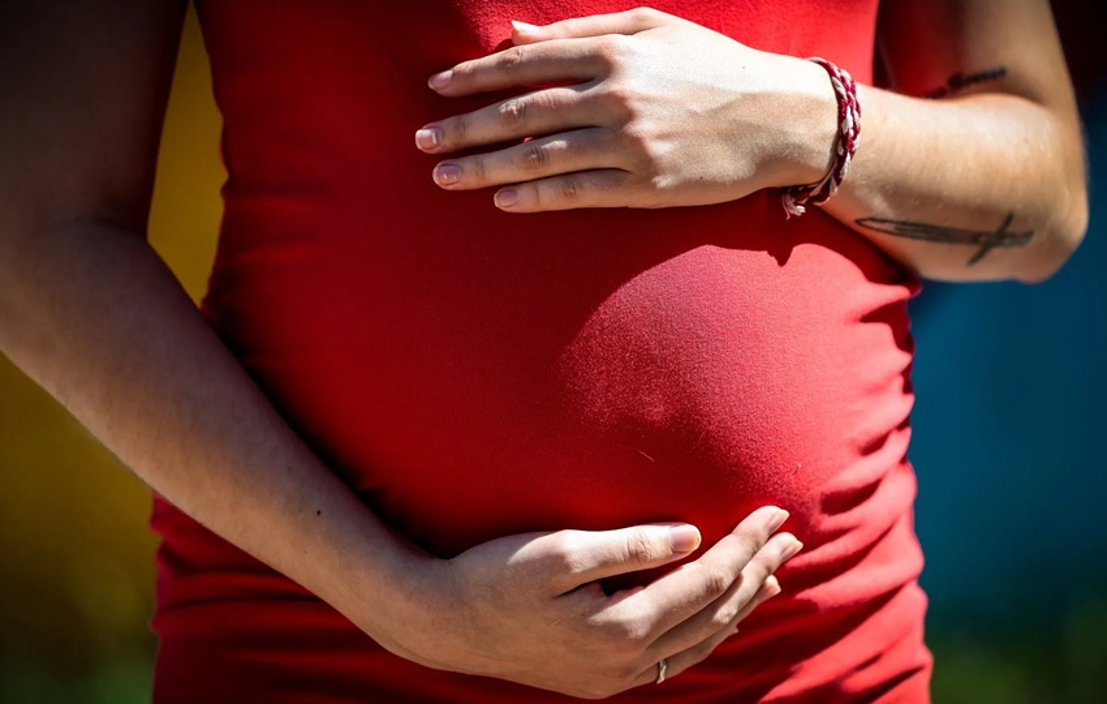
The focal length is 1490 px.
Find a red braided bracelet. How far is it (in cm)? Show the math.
Position in the image: (840, 145)
Endpoints: (801, 214), (852, 77)
Size in pixels = sqrt((852 - 801)^2 + (214 - 77)^2) = 146 px
True size ≈ 6.0 cm
Distance = focal length * true size / size in pixels = 1490 * 6.0 / 146 = 61.2 cm
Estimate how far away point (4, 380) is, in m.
0.836
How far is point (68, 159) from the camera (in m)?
0.569
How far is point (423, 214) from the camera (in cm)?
57.4
